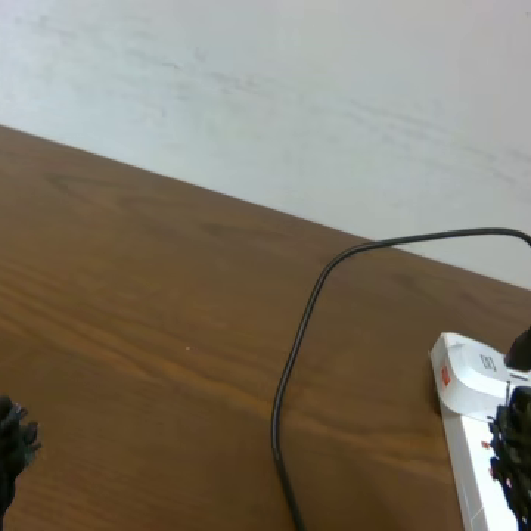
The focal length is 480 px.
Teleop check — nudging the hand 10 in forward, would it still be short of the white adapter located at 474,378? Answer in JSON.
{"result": false}
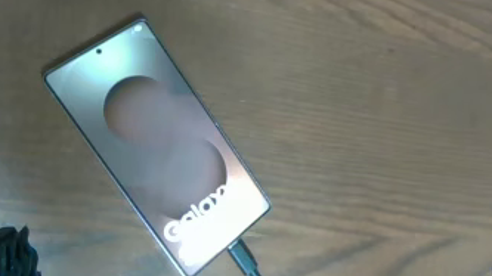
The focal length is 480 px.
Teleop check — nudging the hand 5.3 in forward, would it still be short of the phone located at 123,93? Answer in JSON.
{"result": true}
